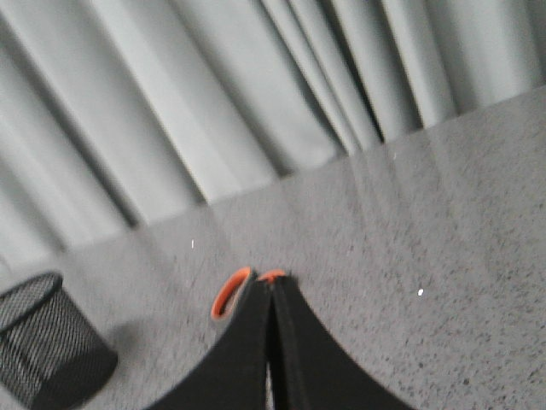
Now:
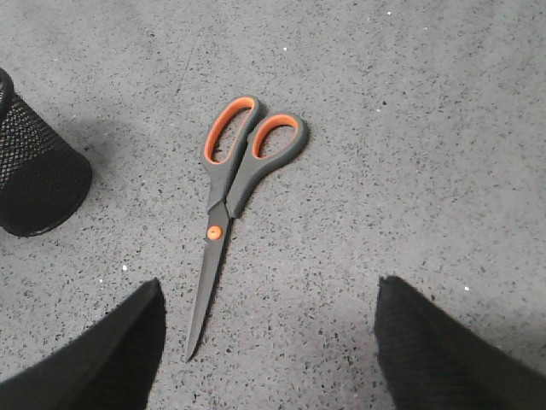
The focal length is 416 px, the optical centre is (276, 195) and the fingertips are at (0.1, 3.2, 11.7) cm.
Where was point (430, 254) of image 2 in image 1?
[410, 334]
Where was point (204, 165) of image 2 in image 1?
[212, 324]
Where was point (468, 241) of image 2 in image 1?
[440, 315]
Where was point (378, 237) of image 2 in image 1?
[363, 333]
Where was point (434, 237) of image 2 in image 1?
[410, 320]
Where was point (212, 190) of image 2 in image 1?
[217, 337]
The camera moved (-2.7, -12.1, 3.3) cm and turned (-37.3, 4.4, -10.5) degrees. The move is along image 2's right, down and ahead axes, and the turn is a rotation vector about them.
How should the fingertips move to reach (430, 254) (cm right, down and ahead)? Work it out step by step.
In image 1: (410, 334)
Lens distortion: small
Without the rotation = (410, 334) rotated by (37.3, -4.4, 10.5) degrees = (372, 74)
Parallax in y = 74 - 254 = -180 px
Pixels from centre = 74 - 195 = -121 px
Depth = (focal length × move down - pixels from centre × move ahead) / parallax = (416 × (-12.1) - (-121) × 3.3) / (-180) = (-5033.6 - (-399.3)) / (-180) = -4634.3 / (-180) = 25.7 cm
Right of the camera = (x - centre x) × depth / focal length = (430 - 276) × 25.7 / 416 = 9.5 cm
Down from the camera = (y - centre y) × depth / focal length = (254 - 195) × 25.7 / 416 = 3.6 cm
Offset = (right, down, depth) - fingertips = (9.5, 3.6, 25.7) - (0.1, 3.2, 11.7) = (9.4, 0.4, 14.0) cm
Between the fingers? no
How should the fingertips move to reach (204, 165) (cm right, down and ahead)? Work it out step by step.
In image 1: (212, 324)
Lens distortion: small
Without the rotation = (212, 324) rotated by (37.3, -4.4, 10.5) degrees = (179, 26)
Parallax in y = 26 - 165 = -139 px
Pixels from centre = 26 - 195 = -169 px
Depth = (focal length × move down - pixels from centre × move ahead) / parallax = (416 × (-12.1) - (-169) × 3.3) / (-139) = (-5033.6 - (-557.7)) / (-139) = -4475.9 / (-139) = 32.2 cm
Right of the camera = (x - centre x) × depth / focal length = (204 - 276) × 32.2 / 416 = -5.6 cm
Down from the camera = (y - centre y) × depth / focal length = (165 - 195) × 32.2 / 416 = -2.3 cm
Offset = (right, down, depth) - fingertips = (-5.6, -2.3, 32.2) - (0.1, 3.2, 11.7) = (-5.7, -5.5, 20.5) cm
Between the fingers? no
